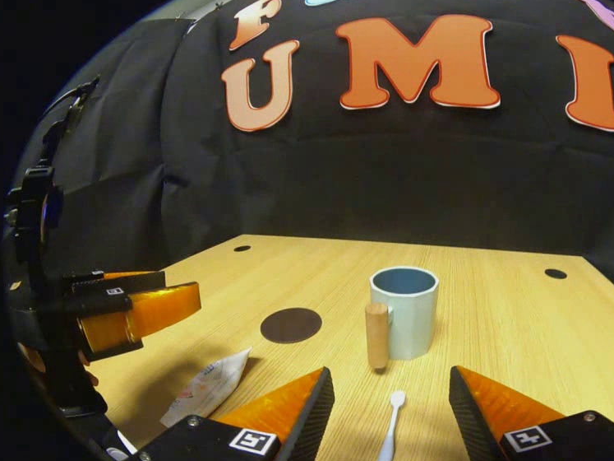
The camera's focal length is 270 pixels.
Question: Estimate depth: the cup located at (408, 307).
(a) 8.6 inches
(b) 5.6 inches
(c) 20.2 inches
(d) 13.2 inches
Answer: (a) 8.6 inches

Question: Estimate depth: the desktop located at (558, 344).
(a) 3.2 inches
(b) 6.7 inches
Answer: (b) 6.7 inches

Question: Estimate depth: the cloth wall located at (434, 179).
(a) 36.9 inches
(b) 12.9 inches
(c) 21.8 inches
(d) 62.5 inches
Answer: (c) 21.8 inches

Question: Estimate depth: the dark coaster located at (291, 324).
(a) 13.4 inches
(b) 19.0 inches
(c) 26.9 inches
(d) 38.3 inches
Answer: (a) 13.4 inches

